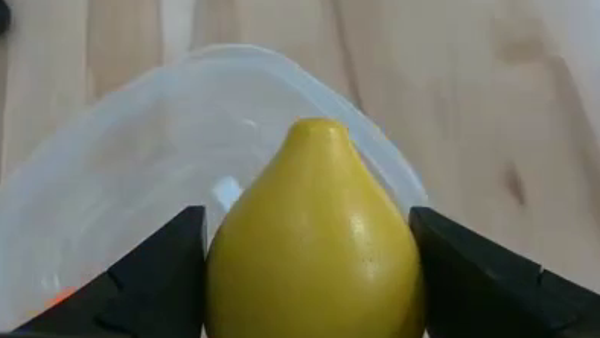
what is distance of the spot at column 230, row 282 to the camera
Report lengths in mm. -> Roughly 90 millimeters.
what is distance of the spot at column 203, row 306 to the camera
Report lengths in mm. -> Roughly 94 millimeters.
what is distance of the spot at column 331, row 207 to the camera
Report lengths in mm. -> Roughly 89 millimeters.
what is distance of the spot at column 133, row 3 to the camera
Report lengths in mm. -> Roughly 277 millimeters.
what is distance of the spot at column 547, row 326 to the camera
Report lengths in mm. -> Roughly 63 millimeters.
